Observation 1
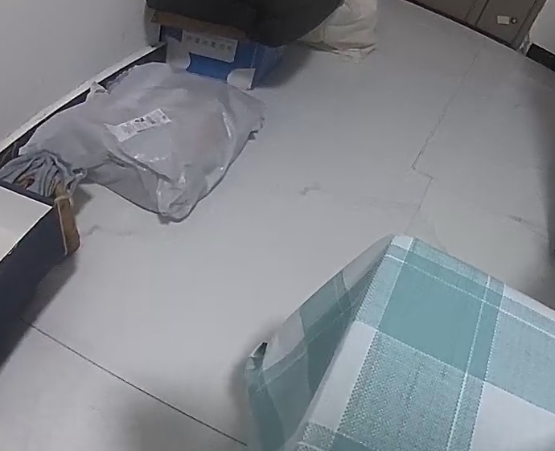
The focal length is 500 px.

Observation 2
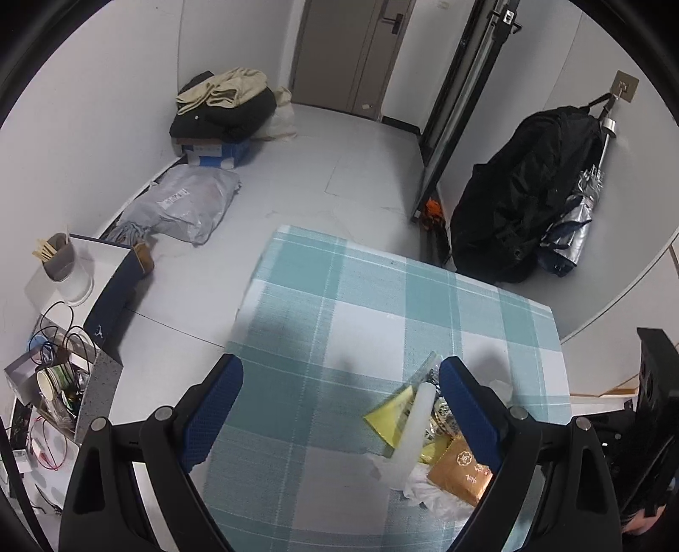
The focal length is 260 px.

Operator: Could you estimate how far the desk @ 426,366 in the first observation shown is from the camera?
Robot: 26.0 cm.
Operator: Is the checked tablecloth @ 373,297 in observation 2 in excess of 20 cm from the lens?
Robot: Yes.
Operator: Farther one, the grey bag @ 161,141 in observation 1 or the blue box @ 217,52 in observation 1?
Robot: The blue box.
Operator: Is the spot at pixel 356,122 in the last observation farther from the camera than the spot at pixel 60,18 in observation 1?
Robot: Yes.
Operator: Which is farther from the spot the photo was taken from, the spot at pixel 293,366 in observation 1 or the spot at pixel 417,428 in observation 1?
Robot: The spot at pixel 293,366 in observation 1.
